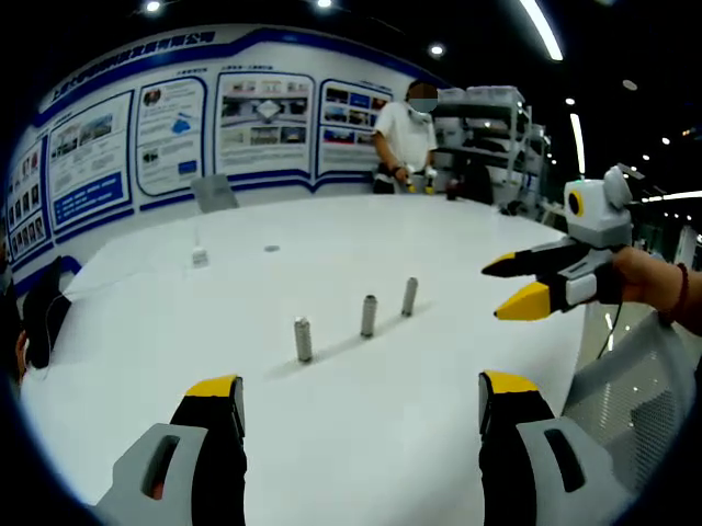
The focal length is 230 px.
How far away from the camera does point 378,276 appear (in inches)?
16.92

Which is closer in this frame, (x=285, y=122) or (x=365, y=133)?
(x=285, y=122)

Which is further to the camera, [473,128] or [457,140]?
[473,128]

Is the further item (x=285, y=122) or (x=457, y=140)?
(x=457, y=140)

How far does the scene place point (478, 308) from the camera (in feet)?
1.136

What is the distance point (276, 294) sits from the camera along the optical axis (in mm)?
357

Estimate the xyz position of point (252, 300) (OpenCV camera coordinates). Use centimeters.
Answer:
(-16.2, 5.0, 33.5)

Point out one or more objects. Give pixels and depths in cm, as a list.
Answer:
- springs (370,316): 26.9 cm

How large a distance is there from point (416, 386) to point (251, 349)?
0.193 m

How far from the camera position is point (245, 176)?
6.108 ft

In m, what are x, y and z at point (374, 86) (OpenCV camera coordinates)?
(0.207, -2.124, 2.083)

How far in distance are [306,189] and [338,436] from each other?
2380mm

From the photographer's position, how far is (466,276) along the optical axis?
452mm

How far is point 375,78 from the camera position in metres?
2.038

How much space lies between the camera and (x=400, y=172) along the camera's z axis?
1.431 meters

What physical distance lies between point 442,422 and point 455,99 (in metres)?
2.915

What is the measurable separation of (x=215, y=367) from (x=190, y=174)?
2.082m

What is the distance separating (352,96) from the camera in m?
2.026
